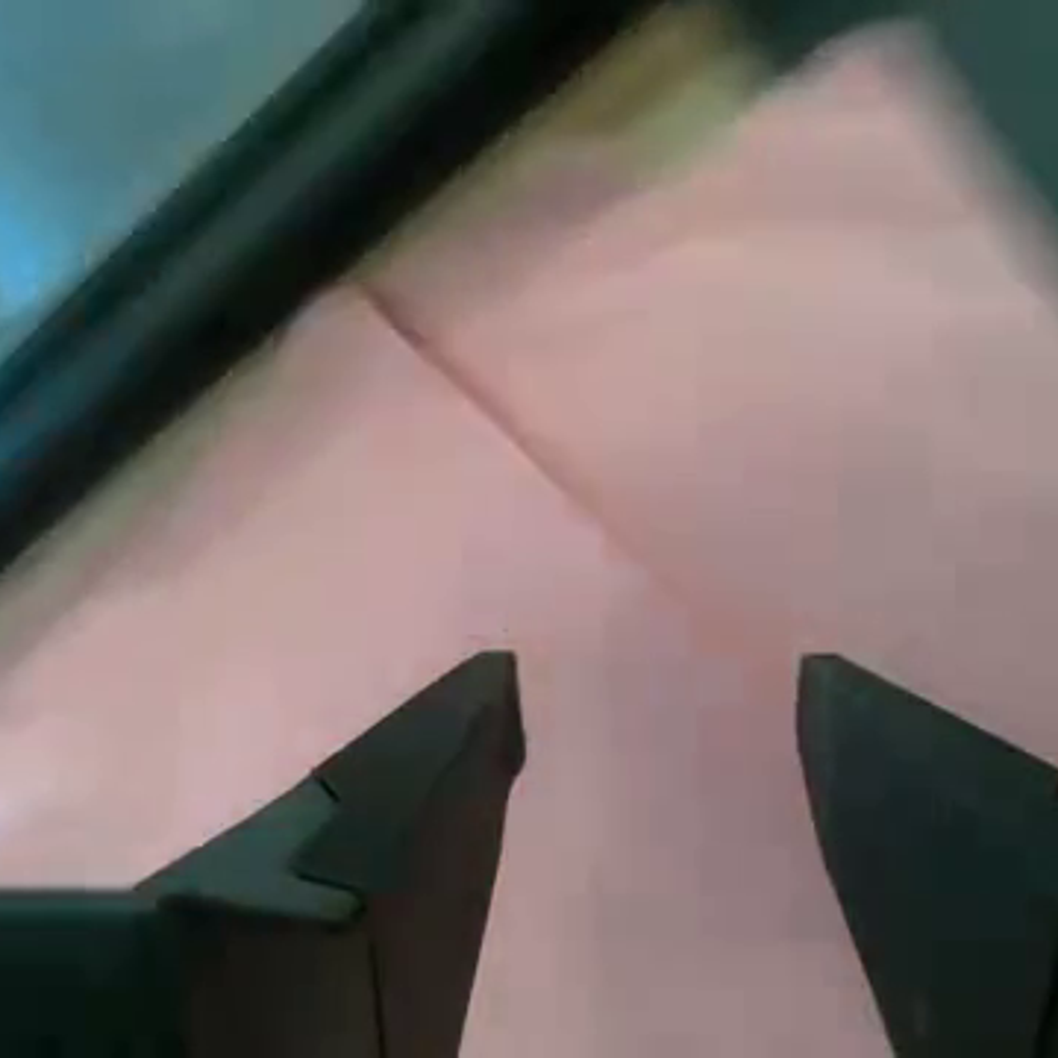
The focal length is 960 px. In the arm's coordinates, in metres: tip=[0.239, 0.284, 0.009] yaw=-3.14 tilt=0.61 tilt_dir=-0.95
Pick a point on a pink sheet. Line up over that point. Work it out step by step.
Pink sheet: at (703, 430)
Where the gripper would land: (689, 699)
Error right in the picture ~ 0.003 m
Error up in the picture ~ 0.036 m
Picture right, in the arm's axes = (cos(yaw), sin(yaw)) = (cos(-3.14), sin(-3.14)) = (-1.000, -0.002)
Picture up, in the arm's axes = (-sin(yaw), cos(yaw)) = (0.002, -1.000)
Move = error right * picture right + error up * picture up = 0.003 * (-1.000, -0.002) + 0.036 * (0.002, -1.000) = (-0.003, -0.036) m
New position = tip + move = (0.239, 0.284) + (-0.003, -0.036) = (0.236, 0.248) m
Length of the move = sqrt((-0.003)**2 + (-0.036)**2) = 0.036 m
Already lined up (within 0.02 m)? 0.036 >= 0.02, so no
